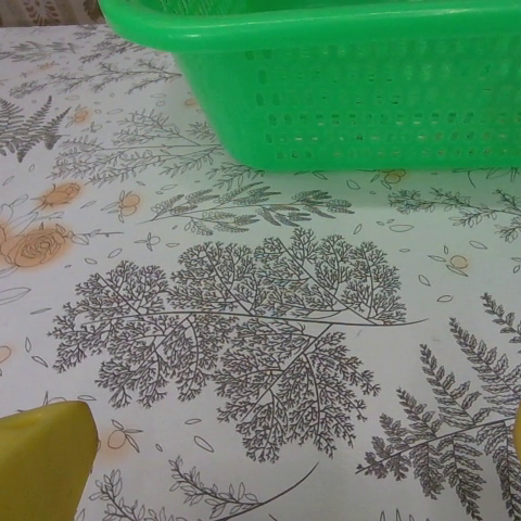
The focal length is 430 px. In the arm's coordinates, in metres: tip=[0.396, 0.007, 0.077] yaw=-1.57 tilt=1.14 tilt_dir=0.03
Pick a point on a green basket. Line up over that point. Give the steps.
Green basket: pixel (404, 81)
Going straight down, the gripper lands at: (318, 486)
Offset right in the image ≈ 0.043 m
Offset up in the image ≈ 0.126 m
Image right, in the arm's axes = (cos(yaw), sin(yaw)) = (cos(-1.57), sin(-1.57)) = (0.001, -1.000)
Image up, in the arm's axes = (-sin(yaw), cos(yaw)) = (1.000, 0.001)
Move = offset right × image right + offset up × image up = 0.043 × (0.001, -1.000) + 0.126 × (1.000, 0.001) = (0.126, -0.043) m
Goal = tip + move = (0.396, 0.007) + (0.126, -0.043) = (0.522, -0.036) m
Length of the move = √(0.126² + (-0.043)²) = 0.133 m
Lined up before moving (within 0.02 m)? 0.133 ≥ 0.02, so no
